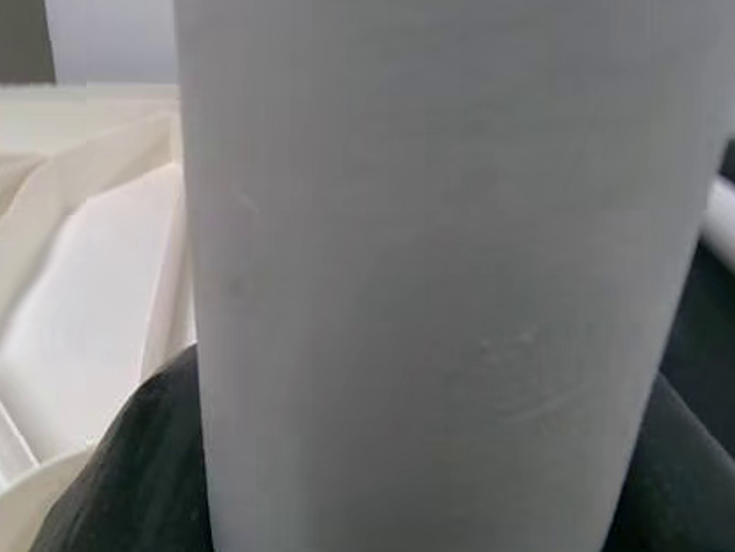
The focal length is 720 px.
So how far away from us is the spot at (62, 258) in this picture? Reply in plain English.
About 289 mm from the camera.
Between the spot at (231, 281) and the spot at (62, 258), how far is it? Reply in plain English.
Best guess: 263 mm.
How far does the spot at (341, 496) sit from the spot at (475, 427)? Reply in plain English.
Around 11 mm, point to point.
Estimate the camera's range to the spot at (515, 538). Reply in plain English.
Roughly 55 mm.
For this image, determine the depth of the spot at (46, 277). Reply in plain English.
273 mm, roughly.
how far away is the spot at (231, 281) from the camera in this shot
Reply in plain English.
It's 53 mm away.
Find the distance between the spot at (46, 277) and the spot at (515, 538). Reply in plain English.
~259 mm
The spot at (475, 427) — depth? Reply in plain English.
Looks like 52 mm.
